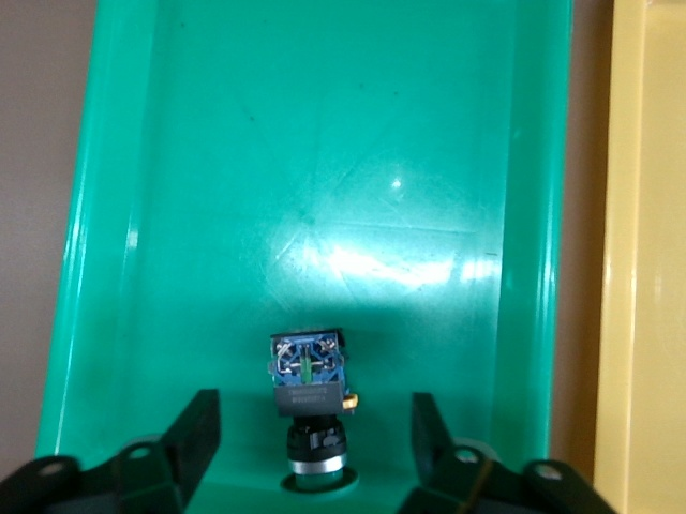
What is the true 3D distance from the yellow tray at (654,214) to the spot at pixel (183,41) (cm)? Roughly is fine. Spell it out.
twenty-eight centimetres
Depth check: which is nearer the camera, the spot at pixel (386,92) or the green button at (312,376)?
the green button at (312,376)
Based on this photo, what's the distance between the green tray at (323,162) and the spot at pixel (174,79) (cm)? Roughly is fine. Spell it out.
ten centimetres
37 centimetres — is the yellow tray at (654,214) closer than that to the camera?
yes
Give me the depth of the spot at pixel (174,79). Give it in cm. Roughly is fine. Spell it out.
twenty-five centimetres
